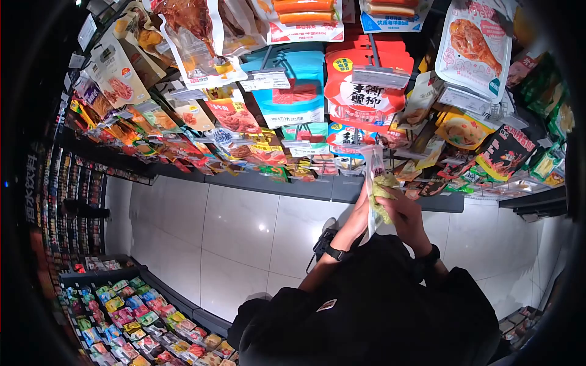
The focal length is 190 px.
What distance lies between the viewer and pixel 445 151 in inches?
23.96

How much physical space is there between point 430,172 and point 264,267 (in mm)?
1514

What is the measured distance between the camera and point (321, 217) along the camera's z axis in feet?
5.222

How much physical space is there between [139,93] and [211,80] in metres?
0.282

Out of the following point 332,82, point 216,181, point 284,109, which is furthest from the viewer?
point 216,181

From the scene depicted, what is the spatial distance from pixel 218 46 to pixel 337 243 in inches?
17.91

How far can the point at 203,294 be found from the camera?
159.8 centimetres

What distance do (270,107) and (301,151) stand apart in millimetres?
371

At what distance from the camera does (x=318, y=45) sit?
0.309 meters

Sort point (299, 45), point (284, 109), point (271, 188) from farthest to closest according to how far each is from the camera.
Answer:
point (271, 188), point (284, 109), point (299, 45)

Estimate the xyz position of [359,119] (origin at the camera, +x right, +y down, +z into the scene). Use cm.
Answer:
(16.6, -15.0, 46.7)

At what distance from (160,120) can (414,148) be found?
3.444 feet

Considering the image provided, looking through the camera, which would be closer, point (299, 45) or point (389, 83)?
point (389, 83)

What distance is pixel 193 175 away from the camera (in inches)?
68.86

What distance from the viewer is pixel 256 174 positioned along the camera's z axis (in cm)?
149.8

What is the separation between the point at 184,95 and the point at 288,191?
3.960 ft

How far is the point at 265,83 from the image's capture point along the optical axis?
10.75 inches

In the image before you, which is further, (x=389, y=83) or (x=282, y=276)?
(x=282, y=276)

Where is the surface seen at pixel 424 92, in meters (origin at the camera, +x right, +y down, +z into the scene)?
(0.265, -0.175, 0.297)

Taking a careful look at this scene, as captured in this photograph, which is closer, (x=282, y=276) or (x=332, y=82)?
(x=332, y=82)

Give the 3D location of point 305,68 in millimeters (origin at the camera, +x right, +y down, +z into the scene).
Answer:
(18, -223, 344)

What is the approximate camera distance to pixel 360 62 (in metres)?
0.303

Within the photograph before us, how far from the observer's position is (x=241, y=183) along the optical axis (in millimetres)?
1560
